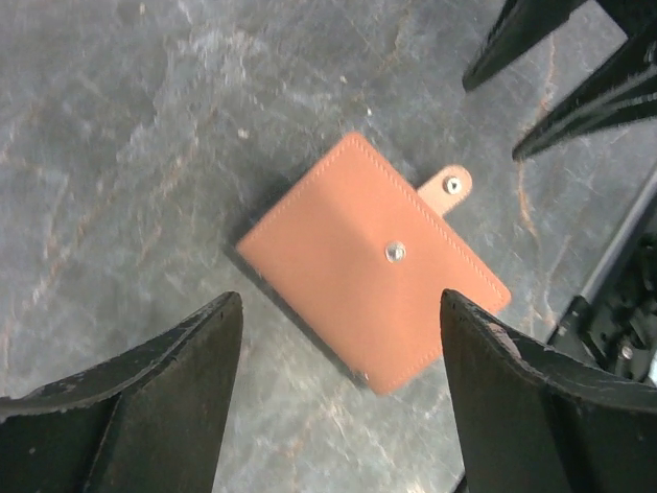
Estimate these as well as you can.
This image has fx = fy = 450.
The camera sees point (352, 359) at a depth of 21.9 centimetres.
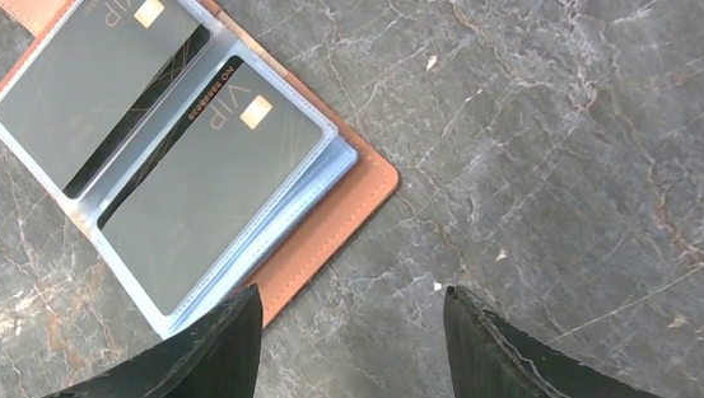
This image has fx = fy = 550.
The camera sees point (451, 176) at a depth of 19.3 centimetres.
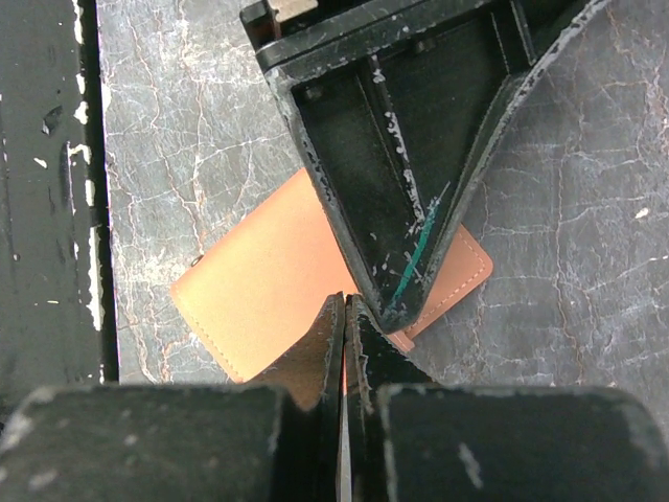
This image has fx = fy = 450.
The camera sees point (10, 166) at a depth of 20.3 centimetres.
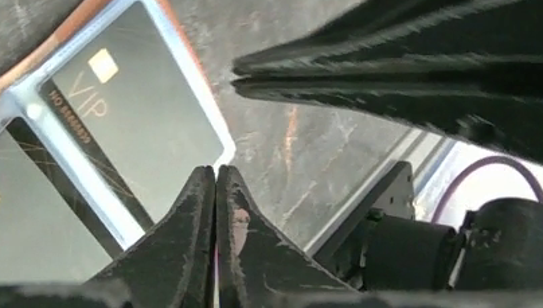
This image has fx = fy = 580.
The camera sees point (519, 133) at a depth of 16.8 centimetres.
